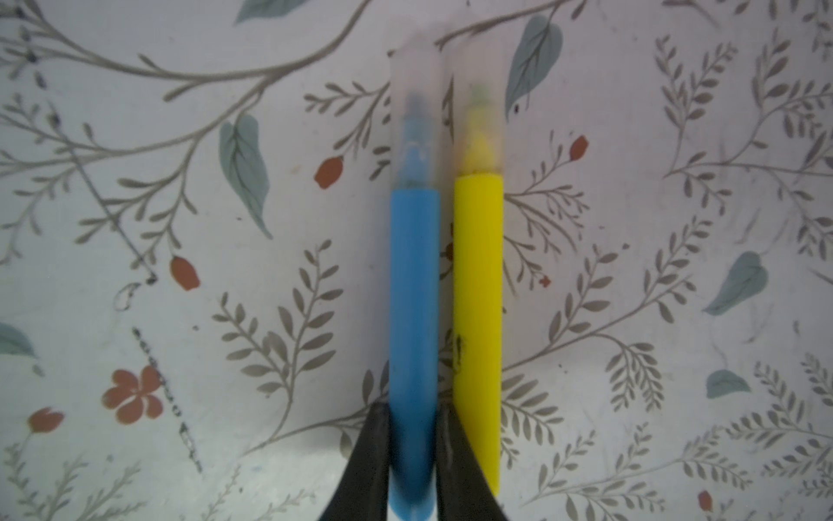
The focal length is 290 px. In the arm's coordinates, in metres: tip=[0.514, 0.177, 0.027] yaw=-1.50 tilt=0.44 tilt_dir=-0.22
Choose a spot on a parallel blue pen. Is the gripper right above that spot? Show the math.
Parallel blue pen: at (414, 62)
Spot straight below the gripper: (410, 419)
Error right in the picture: about 0.002 m
Error up in the picture: about 0.105 m
Picture right, in the arm's axes = (cos(yaw), sin(yaw)) = (cos(-1.50), sin(-1.50)) = (0.071, -0.997)
Picture up, in the arm's axes = (-sin(yaw), cos(yaw)) = (0.997, 0.071)
Move = error right * picture right + error up * picture up = 0.002 * (0.071, -0.997) + 0.105 * (0.997, 0.071) = (0.105, 0.005) m
New position = tip + move = (0.514, 0.177) + (0.105, 0.005) = (0.619, 0.182) m
Distance to move = sqrt(0.105^2 + 0.005^2) = 0.105 m
Lined up (within 0.02 m)? 0.105 >= 0.02, so no
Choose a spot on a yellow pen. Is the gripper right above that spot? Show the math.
Yellow pen: at (478, 71)
Spot straight below the gripper: (410, 419)
Error right in the picture: about 0.022 m
Error up in the picture: about 0.105 m
Picture right, in the arm's axes = (cos(yaw), sin(yaw)) = (cos(-1.50), sin(-1.50)) = (0.071, -0.997)
Picture up, in the arm's axes = (-sin(yaw), cos(yaw)) = (0.997, 0.071)
Move = error right * picture right + error up * picture up = 0.022 * (0.071, -0.997) + 0.105 * (0.997, 0.071) = (0.106, -0.014) m
New position = tip + move = (0.514, 0.177) + (0.106, -0.014) = (0.620, 0.163) m
Distance to move = sqrt(0.106^2 + (-0.014)^2) = 0.107 m
Lined up (within 0.02 m)? 0.107 >= 0.02, so no
